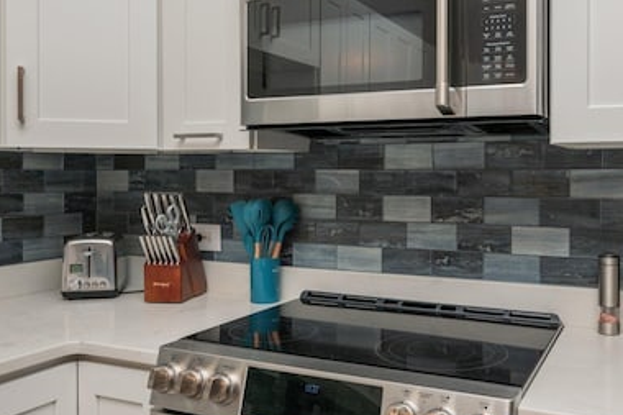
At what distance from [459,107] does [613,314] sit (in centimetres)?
66

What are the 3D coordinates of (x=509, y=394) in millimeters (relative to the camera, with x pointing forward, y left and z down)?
(1085, -351, 332)

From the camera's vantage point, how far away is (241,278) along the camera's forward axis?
6.91 ft

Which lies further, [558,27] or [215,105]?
[215,105]

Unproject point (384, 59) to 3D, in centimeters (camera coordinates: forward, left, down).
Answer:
(145, -17, -34)

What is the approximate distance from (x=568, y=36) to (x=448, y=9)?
0.26m

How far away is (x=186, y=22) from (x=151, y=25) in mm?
106

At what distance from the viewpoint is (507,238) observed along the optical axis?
169 cm

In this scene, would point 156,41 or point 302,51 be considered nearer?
point 302,51

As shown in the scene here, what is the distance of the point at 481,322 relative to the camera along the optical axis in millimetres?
1616

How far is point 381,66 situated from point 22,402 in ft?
3.66

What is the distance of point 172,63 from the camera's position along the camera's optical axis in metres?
1.83

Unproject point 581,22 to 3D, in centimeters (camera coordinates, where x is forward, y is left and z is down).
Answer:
(127, -57, -39)

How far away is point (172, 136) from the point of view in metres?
1.84

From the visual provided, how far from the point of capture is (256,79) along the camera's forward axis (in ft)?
5.33

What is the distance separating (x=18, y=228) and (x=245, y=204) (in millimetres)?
790

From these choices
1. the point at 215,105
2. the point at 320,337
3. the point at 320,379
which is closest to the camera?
the point at 320,379

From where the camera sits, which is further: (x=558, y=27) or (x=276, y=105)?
(x=276, y=105)

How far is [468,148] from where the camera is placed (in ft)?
5.72

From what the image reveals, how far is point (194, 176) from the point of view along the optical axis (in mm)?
2218

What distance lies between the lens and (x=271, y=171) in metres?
2.07

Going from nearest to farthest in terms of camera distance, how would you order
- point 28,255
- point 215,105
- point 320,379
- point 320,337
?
point 320,379
point 320,337
point 215,105
point 28,255

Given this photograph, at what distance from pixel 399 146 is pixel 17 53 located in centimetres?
106
